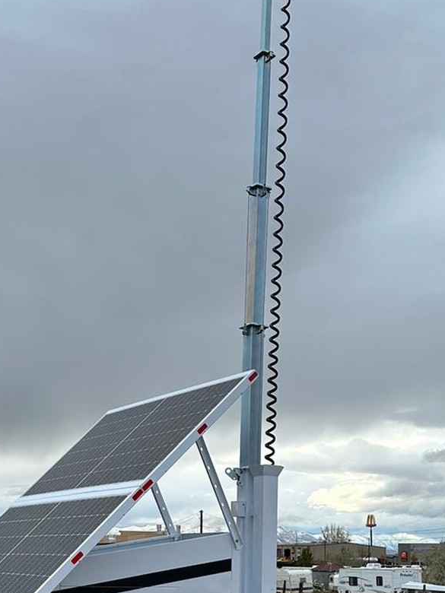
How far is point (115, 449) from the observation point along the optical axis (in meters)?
7.76

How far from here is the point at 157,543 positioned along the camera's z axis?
22.6 ft

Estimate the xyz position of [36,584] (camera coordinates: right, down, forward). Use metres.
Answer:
(-1.22, 1.89, 6.07)

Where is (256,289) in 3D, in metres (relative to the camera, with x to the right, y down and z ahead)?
(0.29, -0.05, 8.33)

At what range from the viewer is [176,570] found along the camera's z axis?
6890 mm

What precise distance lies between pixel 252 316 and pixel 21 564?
2.88 meters

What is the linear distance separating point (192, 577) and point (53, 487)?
178 centimetres

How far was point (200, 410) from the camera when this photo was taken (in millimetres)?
7192

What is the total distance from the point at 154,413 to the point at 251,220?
190 cm

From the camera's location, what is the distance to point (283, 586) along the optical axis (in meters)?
61.2

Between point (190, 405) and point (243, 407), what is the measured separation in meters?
0.63

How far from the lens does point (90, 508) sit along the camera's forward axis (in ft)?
21.9

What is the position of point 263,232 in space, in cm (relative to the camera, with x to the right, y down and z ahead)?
(35, -54, 849)

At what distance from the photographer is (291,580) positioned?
63.2 m

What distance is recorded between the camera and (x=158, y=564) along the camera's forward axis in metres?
6.83

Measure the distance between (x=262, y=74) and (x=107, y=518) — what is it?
4512mm

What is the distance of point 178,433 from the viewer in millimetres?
6947
